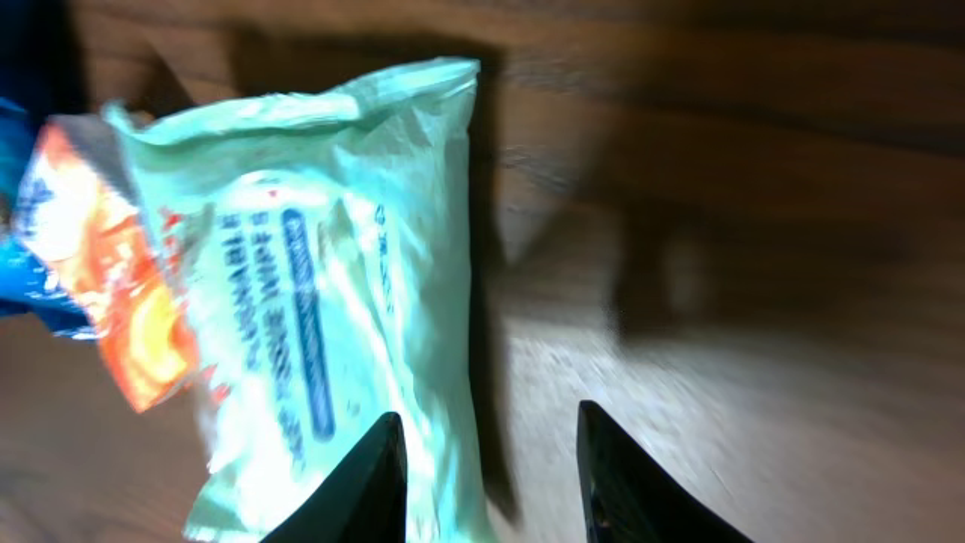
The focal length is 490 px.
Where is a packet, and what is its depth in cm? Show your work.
Location: (79, 228)
Edges: (43, 130), (151, 405)
Size in the image = sqrt((151 - 43)**2 + (405 - 130)**2) = 295 px
Real size ~ 7.7 cm
Depth = focal length * real size / size in the image = 490 * 7.7 / 295 = 12.8 cm
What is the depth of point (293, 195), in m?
0.09
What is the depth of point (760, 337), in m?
0.10
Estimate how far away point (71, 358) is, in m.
0.22
